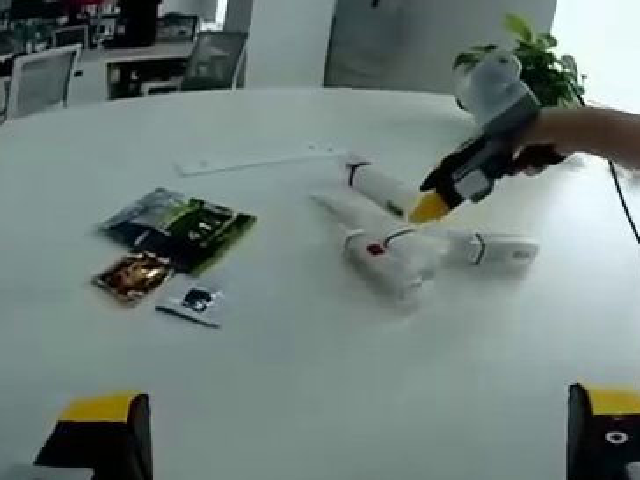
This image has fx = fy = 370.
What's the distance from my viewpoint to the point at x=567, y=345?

28.6 centimeters from the camera.

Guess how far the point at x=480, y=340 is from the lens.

Its depth is about 29.3 centimeters.

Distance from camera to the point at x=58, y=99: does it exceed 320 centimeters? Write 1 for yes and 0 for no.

0

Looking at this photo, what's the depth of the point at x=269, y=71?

About 280.6 centimeters from the camera.

